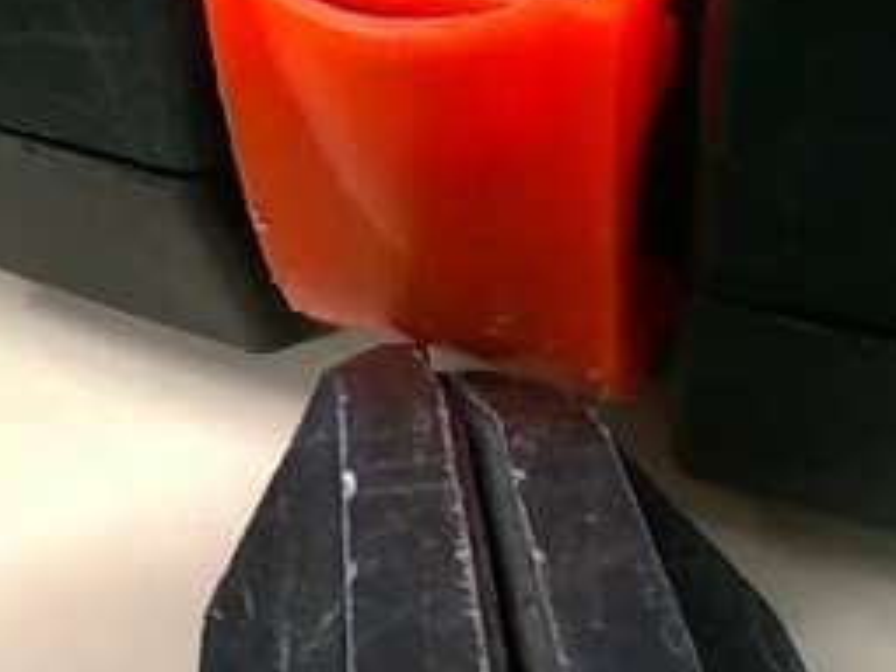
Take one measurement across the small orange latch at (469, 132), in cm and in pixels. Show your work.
True size ≈ 2.7 cm
Edges: (221, 104), (663, 154)
Size in the image = sqrt((663 - 221)^2 + (154 - 104)^2) = 445 px
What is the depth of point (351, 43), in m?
0.07
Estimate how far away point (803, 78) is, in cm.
6.9
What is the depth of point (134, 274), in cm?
11.5
